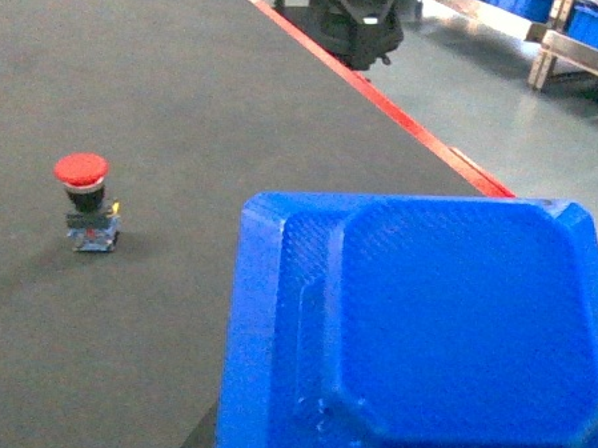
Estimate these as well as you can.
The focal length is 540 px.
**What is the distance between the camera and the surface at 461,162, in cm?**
67.0 cm

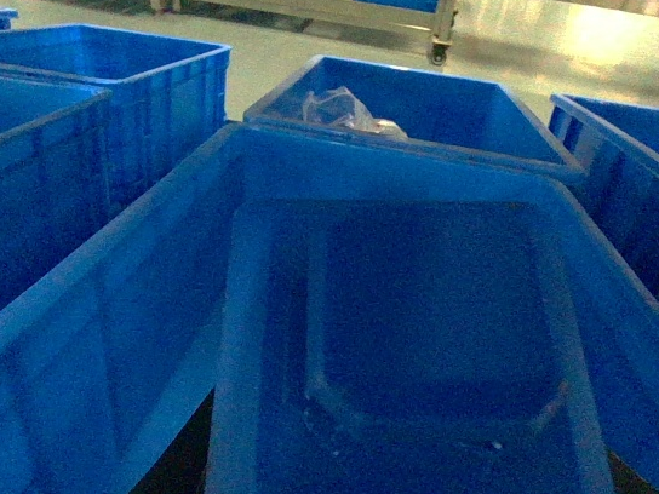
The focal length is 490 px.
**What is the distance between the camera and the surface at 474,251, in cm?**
6.9 cm

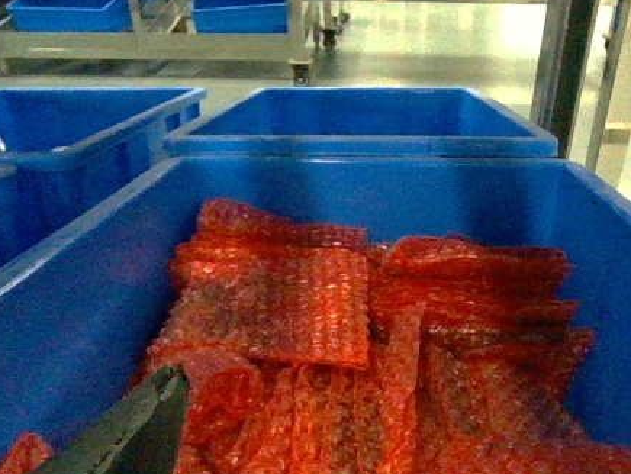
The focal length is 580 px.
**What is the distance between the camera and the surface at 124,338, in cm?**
37.2 cm

